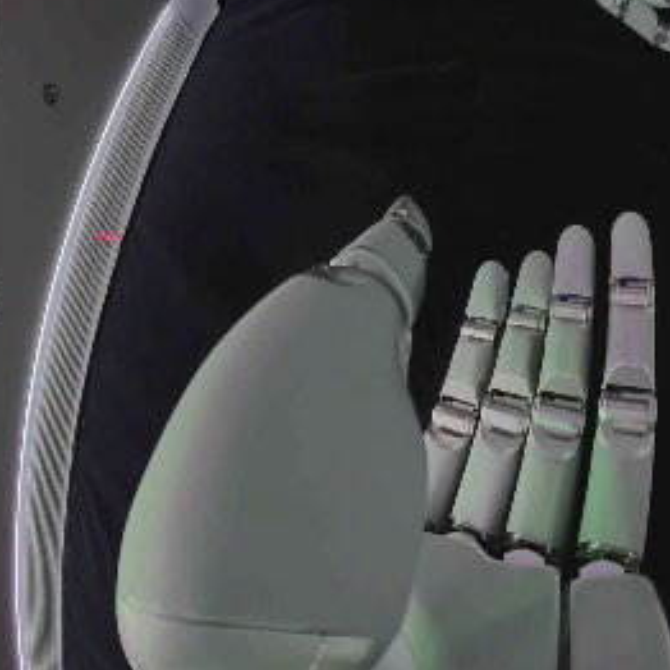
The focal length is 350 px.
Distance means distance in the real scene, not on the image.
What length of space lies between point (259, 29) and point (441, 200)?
3.077 feet

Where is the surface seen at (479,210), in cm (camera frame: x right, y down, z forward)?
(26.7, -18.7, 59.6)

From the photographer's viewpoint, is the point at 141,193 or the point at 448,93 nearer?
the point at 448,93

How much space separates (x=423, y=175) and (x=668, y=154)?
19.82 inches

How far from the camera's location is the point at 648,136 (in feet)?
1.47

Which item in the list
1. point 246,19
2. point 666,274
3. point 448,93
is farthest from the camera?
point 246,19

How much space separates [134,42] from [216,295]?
1.16 meters

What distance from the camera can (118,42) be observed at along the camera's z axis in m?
1.16

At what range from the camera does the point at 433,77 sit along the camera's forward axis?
69.1 cm

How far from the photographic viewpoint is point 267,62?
991 millimetres

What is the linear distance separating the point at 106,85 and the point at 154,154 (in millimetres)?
367

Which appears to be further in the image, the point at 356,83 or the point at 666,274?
the point at 356,83

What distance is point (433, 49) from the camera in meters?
0.70

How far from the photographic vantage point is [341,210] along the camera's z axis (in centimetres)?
74.0

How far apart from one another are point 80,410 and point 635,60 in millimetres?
1931

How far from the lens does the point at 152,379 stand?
97.1 cm

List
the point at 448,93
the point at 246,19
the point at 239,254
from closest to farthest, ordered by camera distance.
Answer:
the point at 448,93
the point at 239,254
the point at 246,19

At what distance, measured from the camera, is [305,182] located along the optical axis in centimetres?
80.5

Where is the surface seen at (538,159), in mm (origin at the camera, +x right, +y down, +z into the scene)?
(380, -269, 554)

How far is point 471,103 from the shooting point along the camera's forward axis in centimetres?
63.7

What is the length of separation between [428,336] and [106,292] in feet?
4.06

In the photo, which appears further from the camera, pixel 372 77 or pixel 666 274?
pixel 372 77

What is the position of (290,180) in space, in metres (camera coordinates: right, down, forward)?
(-0.115, -0.307, 0.833)
